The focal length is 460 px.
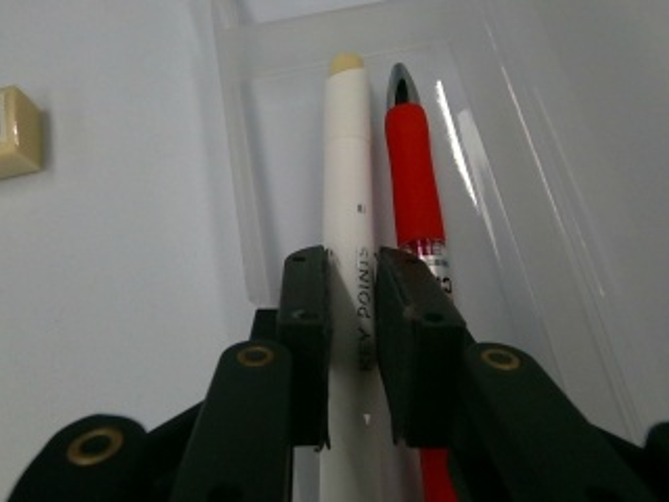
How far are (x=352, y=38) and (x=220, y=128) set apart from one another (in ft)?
0.17

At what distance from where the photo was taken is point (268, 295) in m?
0.12

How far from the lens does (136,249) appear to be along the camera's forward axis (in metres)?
0.12

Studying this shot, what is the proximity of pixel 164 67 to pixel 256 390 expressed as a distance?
0.12 metres

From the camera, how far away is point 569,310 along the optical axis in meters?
0.12

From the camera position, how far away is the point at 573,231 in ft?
0.41

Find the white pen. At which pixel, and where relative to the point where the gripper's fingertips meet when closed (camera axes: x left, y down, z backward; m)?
(345, 157), offset (-0.001, -0.026, 0.015)

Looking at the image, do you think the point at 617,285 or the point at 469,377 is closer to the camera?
the point at 469,377

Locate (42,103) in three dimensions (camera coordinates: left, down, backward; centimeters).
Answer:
(9.3, -4.7, -13.7)

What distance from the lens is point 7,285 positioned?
12.0 cm

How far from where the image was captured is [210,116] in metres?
0.14

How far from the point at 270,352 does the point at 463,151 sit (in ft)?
0.29

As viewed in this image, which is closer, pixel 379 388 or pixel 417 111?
pixel 379 388

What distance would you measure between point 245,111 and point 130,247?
2.06 inches

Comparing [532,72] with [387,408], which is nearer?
[387,408]

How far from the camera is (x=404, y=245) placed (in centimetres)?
10.0

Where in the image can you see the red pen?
(412, 178)

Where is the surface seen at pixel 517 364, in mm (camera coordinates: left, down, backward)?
(-26, 16, -66)

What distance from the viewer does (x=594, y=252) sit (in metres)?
0.12

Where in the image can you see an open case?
(532, 210)
